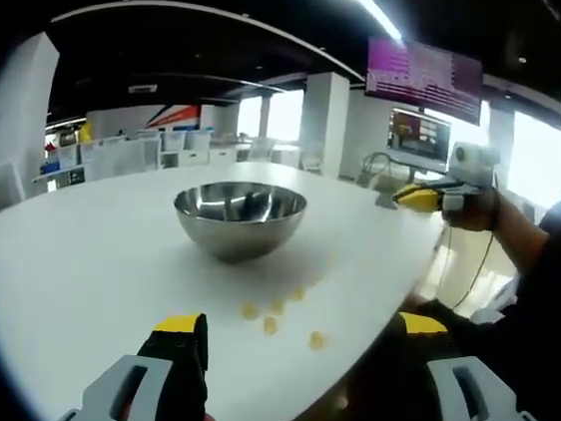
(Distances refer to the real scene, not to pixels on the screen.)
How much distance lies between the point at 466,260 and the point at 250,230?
8.498ft

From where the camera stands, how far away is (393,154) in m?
0.825

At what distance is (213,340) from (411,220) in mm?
584

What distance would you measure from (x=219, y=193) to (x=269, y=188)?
9.1cm

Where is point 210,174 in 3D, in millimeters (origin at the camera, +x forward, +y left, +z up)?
(915, 321, 165)

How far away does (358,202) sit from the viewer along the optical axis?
664mm

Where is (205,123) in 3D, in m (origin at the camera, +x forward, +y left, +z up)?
(6.424, 2.595, 2.935)

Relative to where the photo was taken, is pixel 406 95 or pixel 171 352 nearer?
pixel 171 352

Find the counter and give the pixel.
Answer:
(85,271)

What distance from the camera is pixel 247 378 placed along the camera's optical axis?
0.433ft

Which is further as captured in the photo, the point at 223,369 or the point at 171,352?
the point at 223,369

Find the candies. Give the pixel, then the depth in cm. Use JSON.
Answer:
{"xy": [275, 316], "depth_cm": 20.6}

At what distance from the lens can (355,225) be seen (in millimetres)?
466

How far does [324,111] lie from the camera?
4.340m

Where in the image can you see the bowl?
(240, 217)

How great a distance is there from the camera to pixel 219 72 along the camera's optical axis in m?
4.399

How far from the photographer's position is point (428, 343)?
62 mm

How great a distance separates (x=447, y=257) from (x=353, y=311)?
2.305 m

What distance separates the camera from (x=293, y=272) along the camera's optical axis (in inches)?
11.20

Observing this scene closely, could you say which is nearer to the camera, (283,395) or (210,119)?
(283,395)
